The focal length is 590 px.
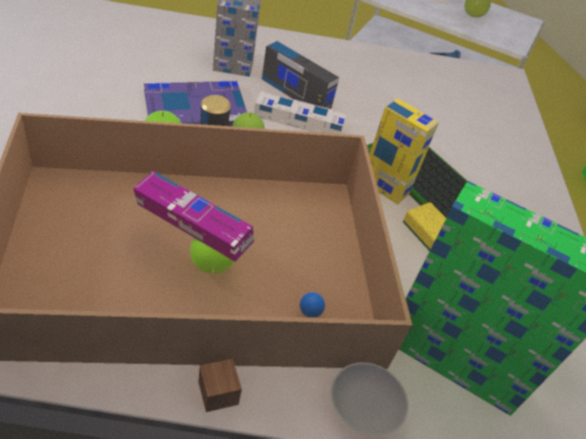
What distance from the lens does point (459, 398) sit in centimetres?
88.2

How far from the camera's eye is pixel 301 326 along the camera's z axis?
0.792 metres

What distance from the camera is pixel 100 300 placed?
2.923ft

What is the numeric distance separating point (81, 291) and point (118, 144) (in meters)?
0.282

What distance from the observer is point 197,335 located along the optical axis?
789 millimetres

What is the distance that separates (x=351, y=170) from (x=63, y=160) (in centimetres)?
53.0

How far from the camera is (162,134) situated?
103.1 cm

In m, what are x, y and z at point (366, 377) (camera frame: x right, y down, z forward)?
(0.107, 0.229, 0.871)

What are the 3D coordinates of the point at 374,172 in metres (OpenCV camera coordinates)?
(0.155, -0.090, 1.140)

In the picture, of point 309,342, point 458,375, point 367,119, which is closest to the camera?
point 309,342

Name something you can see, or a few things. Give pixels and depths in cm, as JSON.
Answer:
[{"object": "sponge", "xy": [424, 223], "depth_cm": 107.7}, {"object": "box", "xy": [298, 113], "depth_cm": 123.4}, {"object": "ball", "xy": [312, 305], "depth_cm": 90.5}]

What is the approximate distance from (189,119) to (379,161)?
391 millimetres

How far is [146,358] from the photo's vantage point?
82.5 cm

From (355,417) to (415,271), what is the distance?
305 mm

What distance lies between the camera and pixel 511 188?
1.231 m

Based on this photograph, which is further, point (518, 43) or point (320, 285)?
point (518, 43)

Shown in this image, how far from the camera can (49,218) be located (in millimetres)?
984

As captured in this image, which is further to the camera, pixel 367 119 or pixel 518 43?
pixel 518 43
